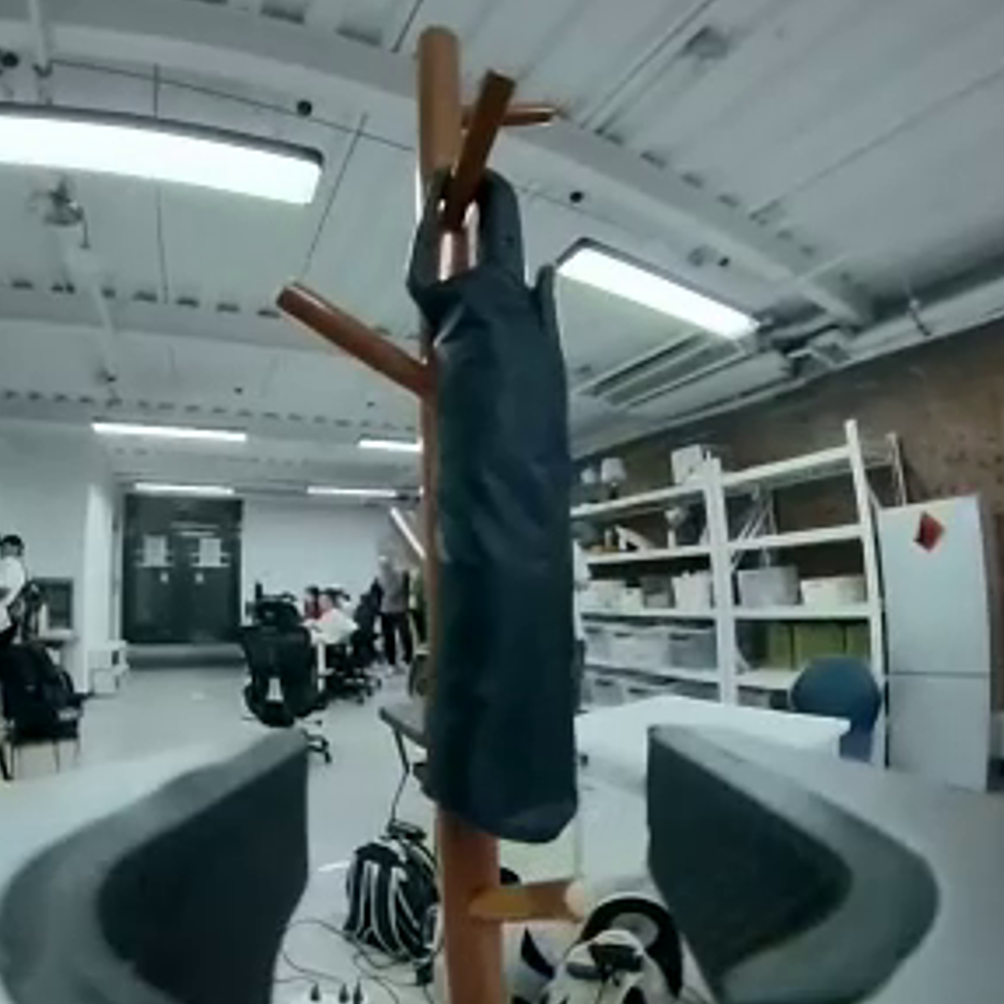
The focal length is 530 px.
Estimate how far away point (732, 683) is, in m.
2.94
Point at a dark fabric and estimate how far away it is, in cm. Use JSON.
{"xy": [498, 760], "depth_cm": 17.6}
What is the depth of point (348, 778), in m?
2.97
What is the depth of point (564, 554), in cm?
20.4
